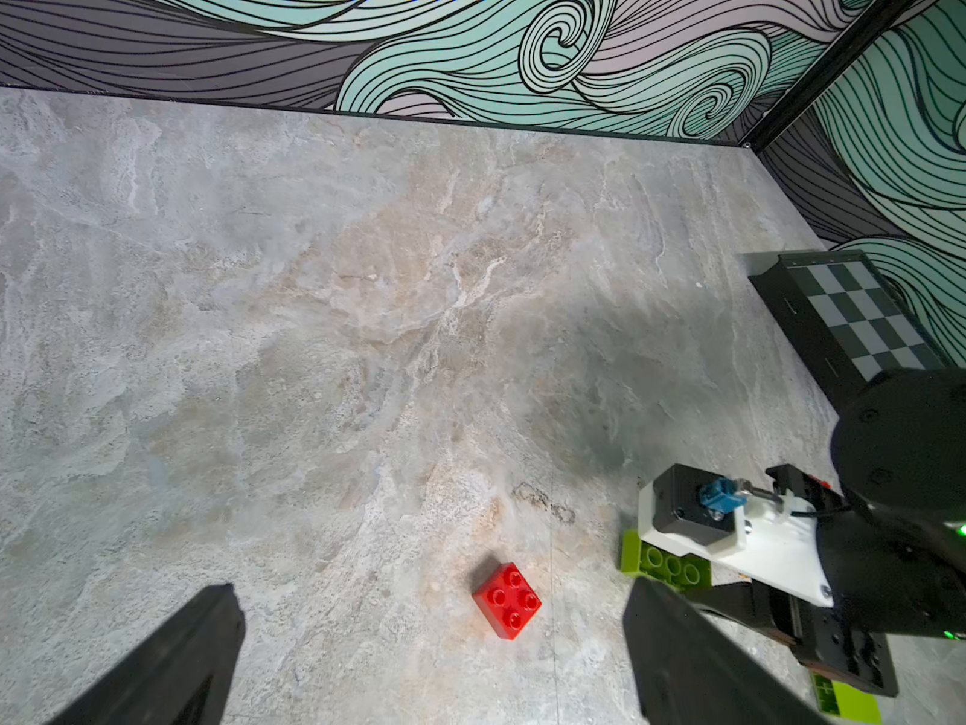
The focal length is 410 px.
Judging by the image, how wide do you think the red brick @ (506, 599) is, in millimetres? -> About 36 mm
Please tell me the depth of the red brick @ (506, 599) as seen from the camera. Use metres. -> About 0.27 m
